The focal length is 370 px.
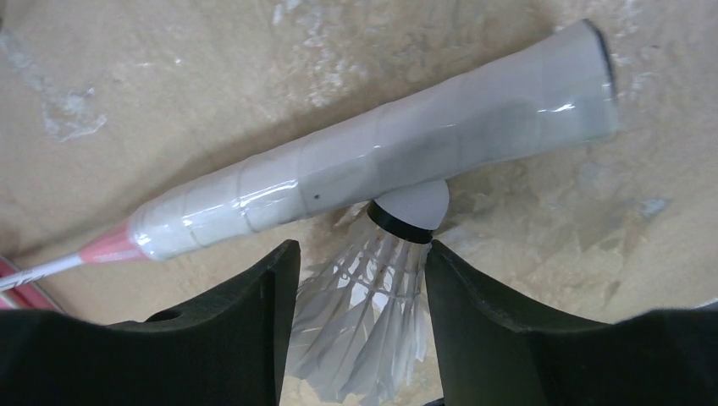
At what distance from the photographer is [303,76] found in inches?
5.01

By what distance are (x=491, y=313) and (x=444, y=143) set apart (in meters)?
0.04

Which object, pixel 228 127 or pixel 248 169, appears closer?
pixel 248 169

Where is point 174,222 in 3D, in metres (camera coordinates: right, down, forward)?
(-0.068, 0.005, 0.130)

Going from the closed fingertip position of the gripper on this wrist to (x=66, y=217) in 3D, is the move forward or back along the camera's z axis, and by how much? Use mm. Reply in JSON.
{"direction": "forward", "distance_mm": 36}

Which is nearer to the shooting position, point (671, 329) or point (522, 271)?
point (671, 329)

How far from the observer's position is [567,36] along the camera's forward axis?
0.09m

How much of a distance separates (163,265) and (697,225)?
24.1 centimetres

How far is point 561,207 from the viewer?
141 millimetres

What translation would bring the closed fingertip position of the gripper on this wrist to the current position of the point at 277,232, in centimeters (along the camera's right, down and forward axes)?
(-3.9, -0.5, 2.1)

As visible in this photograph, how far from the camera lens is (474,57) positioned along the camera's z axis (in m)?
0.12

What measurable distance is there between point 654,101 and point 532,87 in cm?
5.8

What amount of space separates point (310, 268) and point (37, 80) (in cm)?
13.5

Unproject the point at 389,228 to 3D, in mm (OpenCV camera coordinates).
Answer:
(8, 7, 129)

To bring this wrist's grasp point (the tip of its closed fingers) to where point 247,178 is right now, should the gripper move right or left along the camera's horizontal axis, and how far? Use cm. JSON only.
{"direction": "left", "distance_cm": 3.7}

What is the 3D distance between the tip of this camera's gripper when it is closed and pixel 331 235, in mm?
22

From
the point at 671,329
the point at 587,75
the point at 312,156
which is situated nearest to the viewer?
the point at 671,329

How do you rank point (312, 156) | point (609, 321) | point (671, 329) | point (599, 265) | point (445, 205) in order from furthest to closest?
point (609, 321)
point (599, 265)
point (445, 205)
point (312, 156)
point (671, 329)

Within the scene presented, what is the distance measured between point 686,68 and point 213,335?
0.475 ft

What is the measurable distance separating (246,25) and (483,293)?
110mm

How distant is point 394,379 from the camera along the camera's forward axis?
0.465 feet

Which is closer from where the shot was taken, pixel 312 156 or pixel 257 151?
pixel 312 156

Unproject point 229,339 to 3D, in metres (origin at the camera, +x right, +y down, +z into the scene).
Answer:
(-0.027, 0.026, 0.072)

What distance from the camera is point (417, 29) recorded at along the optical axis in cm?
11.3

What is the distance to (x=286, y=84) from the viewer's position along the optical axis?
5.11 inches

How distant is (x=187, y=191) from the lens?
129 millimetres

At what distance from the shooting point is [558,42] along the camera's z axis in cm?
8.7
